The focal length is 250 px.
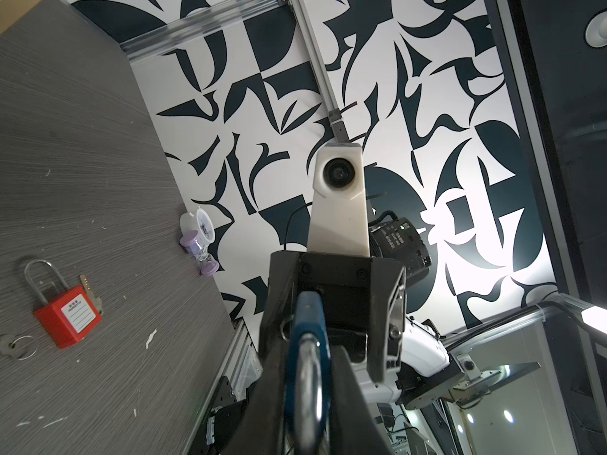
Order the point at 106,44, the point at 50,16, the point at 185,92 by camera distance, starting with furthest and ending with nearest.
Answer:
the point at 185,92 → the point at 106,44 → the point at 50,16

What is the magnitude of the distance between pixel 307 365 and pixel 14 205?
362 millimetres

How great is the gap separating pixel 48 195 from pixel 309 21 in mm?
648

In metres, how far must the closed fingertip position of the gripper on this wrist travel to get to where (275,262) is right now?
0.100

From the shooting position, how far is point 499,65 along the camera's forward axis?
68.0 centimetres

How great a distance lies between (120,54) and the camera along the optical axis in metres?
0.568

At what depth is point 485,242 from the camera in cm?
74.2

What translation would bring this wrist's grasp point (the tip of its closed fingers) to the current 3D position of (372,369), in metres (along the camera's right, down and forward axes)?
(0.042, 0.033, 0.062)

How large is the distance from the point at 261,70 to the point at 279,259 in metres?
0.644

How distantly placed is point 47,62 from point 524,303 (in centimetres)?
119.2

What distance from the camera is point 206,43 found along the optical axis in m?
0.657

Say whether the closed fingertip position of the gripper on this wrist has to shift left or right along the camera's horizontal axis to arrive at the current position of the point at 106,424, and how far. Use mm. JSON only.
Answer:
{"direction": "left", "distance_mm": 217}

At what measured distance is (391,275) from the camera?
0.601 ft

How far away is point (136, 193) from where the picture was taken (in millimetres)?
466

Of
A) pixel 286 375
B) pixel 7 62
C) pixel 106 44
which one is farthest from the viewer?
pixel 106 44

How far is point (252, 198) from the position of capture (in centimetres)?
71.3

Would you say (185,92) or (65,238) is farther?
(185,92)

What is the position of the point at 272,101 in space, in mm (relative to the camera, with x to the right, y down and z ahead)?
(-83, -321, 680)

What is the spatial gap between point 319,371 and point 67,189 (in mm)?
414

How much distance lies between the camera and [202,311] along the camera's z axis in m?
0.558

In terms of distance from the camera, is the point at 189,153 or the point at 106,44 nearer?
the point at 106,44

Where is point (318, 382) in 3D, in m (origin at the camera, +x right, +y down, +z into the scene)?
(0.004, 0.038, 0.068)

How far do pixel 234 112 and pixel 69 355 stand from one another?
589 millimetres

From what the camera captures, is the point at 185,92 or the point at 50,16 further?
the point at 185,92

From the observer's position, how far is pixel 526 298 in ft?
2.516

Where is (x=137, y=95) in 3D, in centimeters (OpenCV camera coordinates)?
(-38.8, -28.9, 58.5)

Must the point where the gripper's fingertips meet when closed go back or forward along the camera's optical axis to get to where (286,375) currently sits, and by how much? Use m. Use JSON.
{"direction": "back", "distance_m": 0.019}
